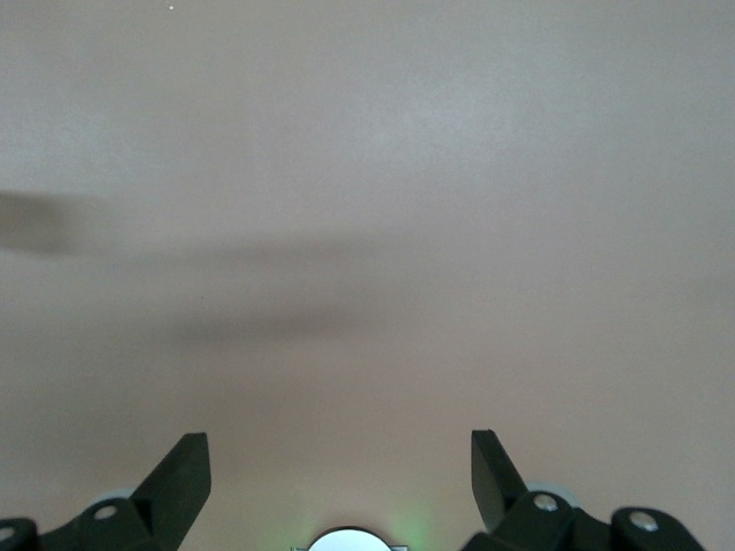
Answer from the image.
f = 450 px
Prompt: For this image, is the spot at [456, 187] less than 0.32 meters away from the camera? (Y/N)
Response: N

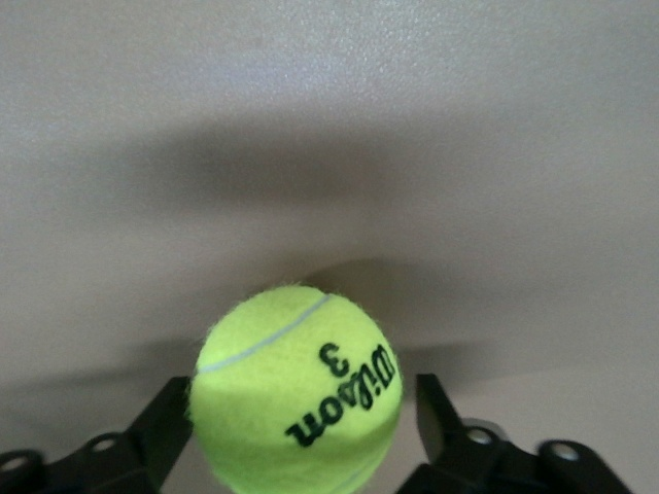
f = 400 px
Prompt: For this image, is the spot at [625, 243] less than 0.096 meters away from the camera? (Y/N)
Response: N

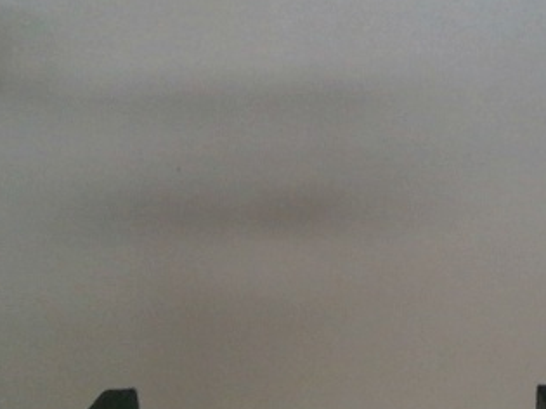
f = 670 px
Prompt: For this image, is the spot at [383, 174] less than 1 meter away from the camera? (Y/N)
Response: Y

